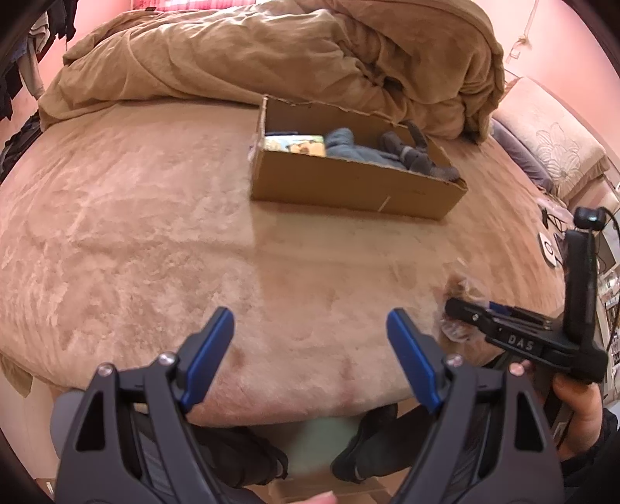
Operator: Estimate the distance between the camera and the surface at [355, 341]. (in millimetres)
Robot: ~190 mm
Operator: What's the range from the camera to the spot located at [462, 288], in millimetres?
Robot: ~198 mm
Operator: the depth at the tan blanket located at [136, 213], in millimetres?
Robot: ~193 mm
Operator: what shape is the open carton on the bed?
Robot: It's a long, shallow rectangular box.
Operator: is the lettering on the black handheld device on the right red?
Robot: No, the DAS lettering on it is white or light grey.
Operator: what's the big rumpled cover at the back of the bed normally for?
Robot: keeping warm in bed
